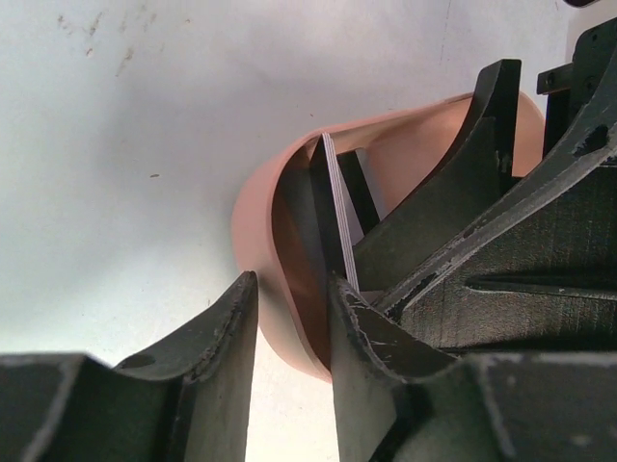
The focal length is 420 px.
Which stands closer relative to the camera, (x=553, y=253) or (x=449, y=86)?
(x=553, y=253)

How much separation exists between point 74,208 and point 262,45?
102mm

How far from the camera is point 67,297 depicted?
0.141m

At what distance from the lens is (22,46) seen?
0.423ft

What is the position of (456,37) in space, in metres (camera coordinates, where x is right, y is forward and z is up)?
(0.090, 0.253, 0.118)

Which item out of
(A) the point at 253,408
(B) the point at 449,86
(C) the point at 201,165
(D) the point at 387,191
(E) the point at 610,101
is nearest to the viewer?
(E) the point at 610,101

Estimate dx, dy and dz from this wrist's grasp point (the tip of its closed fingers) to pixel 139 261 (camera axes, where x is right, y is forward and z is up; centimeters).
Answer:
(-5.8, 0.5, 0.7)

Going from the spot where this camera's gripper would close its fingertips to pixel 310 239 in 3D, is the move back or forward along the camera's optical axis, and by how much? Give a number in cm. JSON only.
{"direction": "forward", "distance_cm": 2.0}

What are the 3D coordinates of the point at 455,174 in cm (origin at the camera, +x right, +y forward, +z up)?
(6.3, 18.0, 2.4)

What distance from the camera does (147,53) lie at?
5.95 inches

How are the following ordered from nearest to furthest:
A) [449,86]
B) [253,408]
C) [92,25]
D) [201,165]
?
1. [92,25]
2. [201,165]
3. [253,408]
4. [449,86]

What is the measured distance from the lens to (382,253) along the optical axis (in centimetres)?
18.2

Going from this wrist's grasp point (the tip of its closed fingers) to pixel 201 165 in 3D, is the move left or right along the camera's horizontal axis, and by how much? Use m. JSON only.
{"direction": "left", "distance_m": 0.037}

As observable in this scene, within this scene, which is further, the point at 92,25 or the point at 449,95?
the point at 449,95

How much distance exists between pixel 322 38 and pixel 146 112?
0.093m

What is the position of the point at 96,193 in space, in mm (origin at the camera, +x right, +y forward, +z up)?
(-75, 144, 13)

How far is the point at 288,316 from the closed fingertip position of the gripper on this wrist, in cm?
1.7

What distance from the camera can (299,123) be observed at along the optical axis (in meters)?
0.192

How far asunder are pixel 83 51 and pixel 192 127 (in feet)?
0.145

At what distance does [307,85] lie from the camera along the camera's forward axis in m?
0.193

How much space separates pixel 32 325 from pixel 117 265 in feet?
0.108

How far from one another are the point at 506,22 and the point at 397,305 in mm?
256

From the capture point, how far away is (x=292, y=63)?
0.187 meters

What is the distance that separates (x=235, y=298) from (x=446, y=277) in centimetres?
5.9

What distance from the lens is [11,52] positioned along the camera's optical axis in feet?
0.417

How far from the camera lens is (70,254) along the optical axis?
141mm

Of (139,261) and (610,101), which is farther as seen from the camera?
(139,261)
